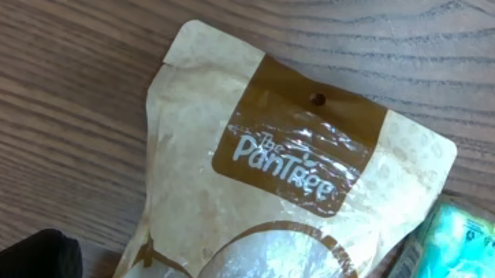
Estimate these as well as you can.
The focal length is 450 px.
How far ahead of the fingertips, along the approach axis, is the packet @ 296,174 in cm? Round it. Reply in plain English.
About 11 centimeters along the axis.
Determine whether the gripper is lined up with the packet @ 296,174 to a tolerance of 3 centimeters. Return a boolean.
false
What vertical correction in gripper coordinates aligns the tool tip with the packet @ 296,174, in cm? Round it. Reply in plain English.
Shift 6 centimeters down.
